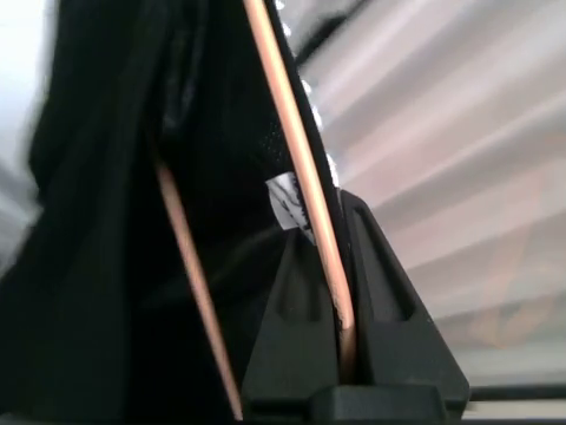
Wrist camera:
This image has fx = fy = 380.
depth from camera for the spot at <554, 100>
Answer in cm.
89.4 cm.
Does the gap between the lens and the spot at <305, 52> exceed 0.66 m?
yes
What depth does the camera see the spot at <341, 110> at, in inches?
58.2 in from the camera.
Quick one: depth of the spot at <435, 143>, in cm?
117.1 cm.
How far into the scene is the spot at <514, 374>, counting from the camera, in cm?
Depth: 100.8 cm.
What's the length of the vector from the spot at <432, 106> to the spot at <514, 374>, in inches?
roughly 31.8 in
